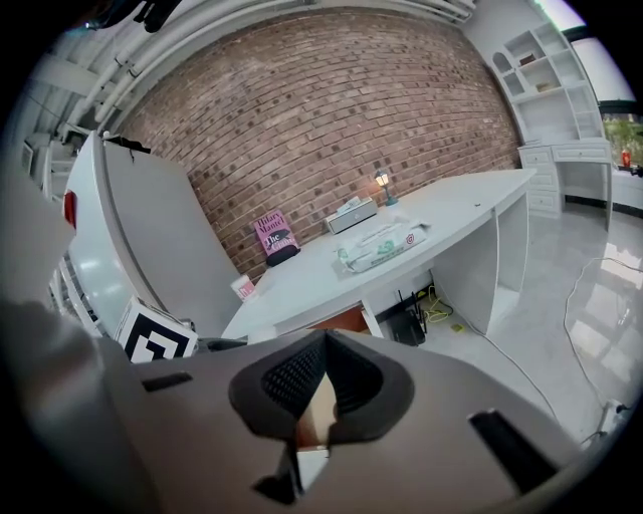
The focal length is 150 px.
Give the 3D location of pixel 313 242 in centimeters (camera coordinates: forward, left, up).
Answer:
(76.9, 5.6, 6.9)

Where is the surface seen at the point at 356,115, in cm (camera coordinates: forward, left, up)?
(67.7, -17.7, 80.0)

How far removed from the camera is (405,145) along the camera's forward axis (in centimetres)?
74.5

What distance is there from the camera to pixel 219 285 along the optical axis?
58.5 centimetres

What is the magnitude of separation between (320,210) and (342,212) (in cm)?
12.4

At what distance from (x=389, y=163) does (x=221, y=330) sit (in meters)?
1.162

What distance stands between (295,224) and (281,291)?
0.506 meters

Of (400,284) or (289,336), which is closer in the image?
(289,336)

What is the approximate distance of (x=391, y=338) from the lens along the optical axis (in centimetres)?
81.2

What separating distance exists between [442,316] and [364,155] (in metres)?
1.074

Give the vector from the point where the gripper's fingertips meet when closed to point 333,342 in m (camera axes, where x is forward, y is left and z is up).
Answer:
(-0.014, -0.012, -0.005)

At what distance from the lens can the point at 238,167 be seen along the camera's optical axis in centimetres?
69.1

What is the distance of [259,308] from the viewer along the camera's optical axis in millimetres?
350

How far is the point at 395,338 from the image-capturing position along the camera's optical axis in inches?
31.28

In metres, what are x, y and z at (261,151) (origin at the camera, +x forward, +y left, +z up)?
(0.684, 0.338, 0.562)

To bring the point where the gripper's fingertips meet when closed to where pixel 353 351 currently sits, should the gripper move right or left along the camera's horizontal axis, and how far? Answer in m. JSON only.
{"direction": "right", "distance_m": 0.022}

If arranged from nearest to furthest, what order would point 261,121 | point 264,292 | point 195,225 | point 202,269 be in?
1. point 264,292
2. point 202,269
3. point 195,225
4. point 261,121

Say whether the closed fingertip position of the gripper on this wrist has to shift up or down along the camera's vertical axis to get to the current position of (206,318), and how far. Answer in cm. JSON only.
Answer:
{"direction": "down", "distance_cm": 16.7}

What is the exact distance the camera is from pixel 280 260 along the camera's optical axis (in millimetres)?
697

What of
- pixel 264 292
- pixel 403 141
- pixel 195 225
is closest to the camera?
pixel 264 292

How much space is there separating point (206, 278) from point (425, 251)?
2.395 ft

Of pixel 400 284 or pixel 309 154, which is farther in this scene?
pixel 400 284

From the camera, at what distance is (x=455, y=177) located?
69.6 cm

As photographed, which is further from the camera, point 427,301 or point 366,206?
point 427,301

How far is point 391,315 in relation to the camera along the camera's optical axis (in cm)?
97.2

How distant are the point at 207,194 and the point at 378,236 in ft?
3.073

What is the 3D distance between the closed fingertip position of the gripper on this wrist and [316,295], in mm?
184
